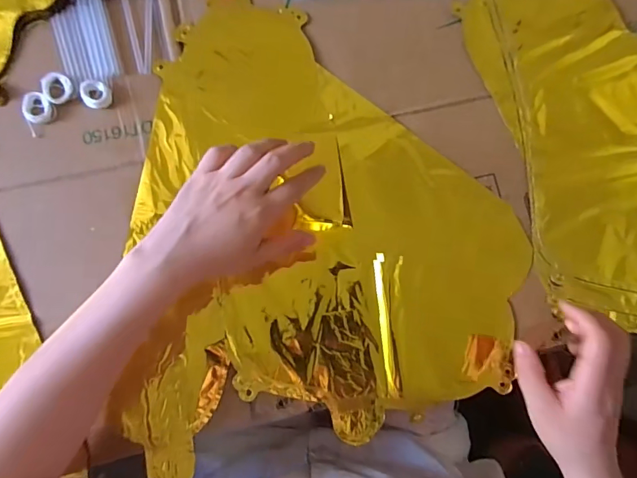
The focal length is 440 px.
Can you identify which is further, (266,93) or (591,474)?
(266,93)

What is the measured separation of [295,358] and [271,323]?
0.039 m

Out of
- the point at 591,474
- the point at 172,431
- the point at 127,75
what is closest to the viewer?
the point at 591,474

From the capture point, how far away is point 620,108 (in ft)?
1.463

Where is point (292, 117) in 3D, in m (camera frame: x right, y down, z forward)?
(-0.024, -0.115, 0.426)

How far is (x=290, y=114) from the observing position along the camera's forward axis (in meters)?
0.427

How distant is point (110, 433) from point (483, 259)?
0.371 metres

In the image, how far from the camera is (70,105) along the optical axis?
0.423 metres

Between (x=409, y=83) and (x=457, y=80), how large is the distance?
0.046 metres

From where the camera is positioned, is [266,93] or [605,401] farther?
[266,93]

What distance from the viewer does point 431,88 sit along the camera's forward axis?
1.401ft

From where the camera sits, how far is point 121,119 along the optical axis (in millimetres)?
424

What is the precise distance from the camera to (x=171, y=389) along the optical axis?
1.281 ft

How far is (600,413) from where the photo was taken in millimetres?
313

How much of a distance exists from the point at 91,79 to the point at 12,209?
0.138 metres

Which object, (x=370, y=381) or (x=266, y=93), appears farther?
(x=266, y=93)

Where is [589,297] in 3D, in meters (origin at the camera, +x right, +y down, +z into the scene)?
(0.256, 0.055, 0.407)

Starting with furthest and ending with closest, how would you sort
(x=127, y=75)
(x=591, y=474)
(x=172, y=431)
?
(x=127, y=75) → (x=172, y=431) → (x=591, y=474)

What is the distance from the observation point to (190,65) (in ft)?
1.418

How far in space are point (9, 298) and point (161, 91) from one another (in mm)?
228

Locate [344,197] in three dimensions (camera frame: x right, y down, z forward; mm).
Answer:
(25, -38, 414)

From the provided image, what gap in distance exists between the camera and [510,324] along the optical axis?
397 millimetres

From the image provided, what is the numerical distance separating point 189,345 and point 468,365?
10.11 inches
